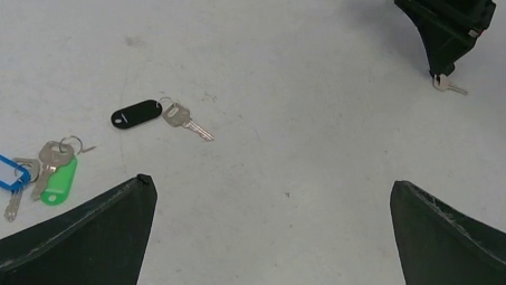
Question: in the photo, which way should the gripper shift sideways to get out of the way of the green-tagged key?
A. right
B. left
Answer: A. right

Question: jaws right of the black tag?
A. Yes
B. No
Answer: A. Yes

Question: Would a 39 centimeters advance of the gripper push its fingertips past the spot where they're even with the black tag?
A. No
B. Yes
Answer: B. Yes

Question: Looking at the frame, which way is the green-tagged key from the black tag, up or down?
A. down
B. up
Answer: A. down

